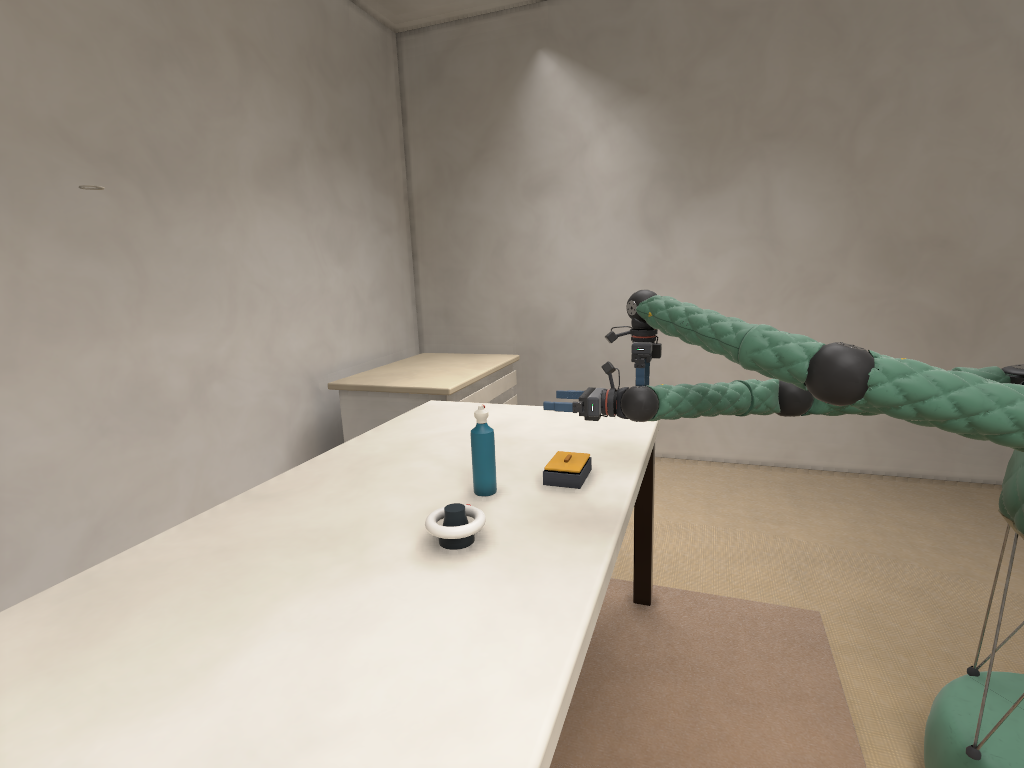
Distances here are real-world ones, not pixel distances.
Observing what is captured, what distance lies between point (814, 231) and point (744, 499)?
1.633 meters

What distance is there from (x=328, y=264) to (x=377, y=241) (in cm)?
55.8

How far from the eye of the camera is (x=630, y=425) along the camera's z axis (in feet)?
6.231

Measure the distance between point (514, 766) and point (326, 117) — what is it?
342.0 cm

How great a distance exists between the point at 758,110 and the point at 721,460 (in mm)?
2178

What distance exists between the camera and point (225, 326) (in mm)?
2554

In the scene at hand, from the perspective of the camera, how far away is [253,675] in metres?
0.771

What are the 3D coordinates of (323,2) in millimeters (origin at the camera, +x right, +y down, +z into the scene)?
(-1089, -2203, 3099)

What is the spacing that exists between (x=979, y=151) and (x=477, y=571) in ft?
11.511

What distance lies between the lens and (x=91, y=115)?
1975mm

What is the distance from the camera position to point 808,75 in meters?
3.027

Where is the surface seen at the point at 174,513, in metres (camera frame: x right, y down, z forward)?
(-1.474, 0.566, 2.343)

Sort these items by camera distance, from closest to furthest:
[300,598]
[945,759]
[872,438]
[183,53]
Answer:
[300,598] < [945,759] < [183,53] < [872,438]

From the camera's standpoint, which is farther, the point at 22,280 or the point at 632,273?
the point at 632,273

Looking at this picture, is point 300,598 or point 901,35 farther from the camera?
point 901,35

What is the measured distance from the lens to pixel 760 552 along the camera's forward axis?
8.218 ft

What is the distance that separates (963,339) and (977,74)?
1.383 metres

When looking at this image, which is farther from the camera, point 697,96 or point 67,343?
point 697,96

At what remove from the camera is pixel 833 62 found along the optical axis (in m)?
2.976

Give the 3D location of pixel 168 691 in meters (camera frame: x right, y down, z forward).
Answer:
(-0.479, 0.428, 0.747)

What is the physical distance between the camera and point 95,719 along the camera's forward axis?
704mm

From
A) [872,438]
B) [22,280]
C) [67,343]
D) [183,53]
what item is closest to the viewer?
[22,280]

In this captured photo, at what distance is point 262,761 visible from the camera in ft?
2.078
